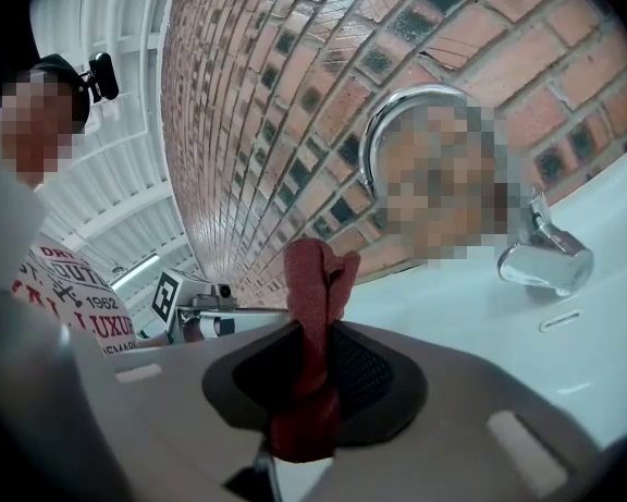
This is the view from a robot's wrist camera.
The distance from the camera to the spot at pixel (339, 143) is 23.9 centimetres.
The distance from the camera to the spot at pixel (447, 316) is 19.2 centimetres.
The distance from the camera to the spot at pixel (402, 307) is 27.8 centimetres.
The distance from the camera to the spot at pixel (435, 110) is 13.1 centimetres.
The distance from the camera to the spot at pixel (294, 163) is 32.0 centimetres.
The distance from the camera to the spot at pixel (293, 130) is 27.3 centimetres.
